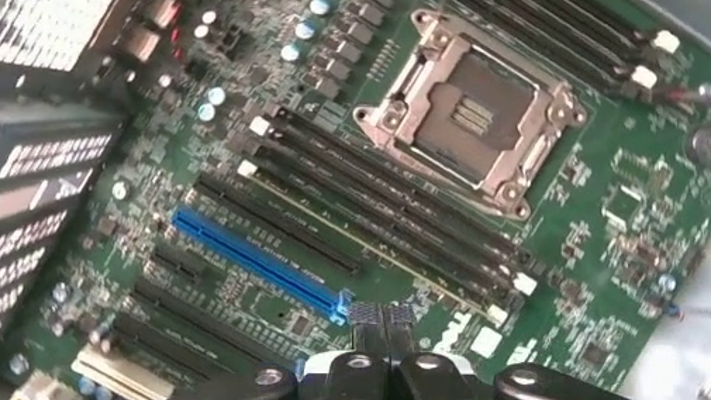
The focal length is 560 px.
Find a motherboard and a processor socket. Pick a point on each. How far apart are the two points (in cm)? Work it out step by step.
Motherboard: at (396, 104), depth ≈ 27.3 cm
Processor socket: at (472, 117), depth ≈ 27.6 cm
Gap across the image ≈ 3.9 cm
Depth gap = 27.6 - 27.3 = 0.3 cm
Straight-line distance = √(gap across the image² + depth gap²) = √(3.9² + 0.3²) = 3.9 cm
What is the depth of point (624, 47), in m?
0.276
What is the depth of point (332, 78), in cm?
27.3
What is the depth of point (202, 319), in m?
0.269
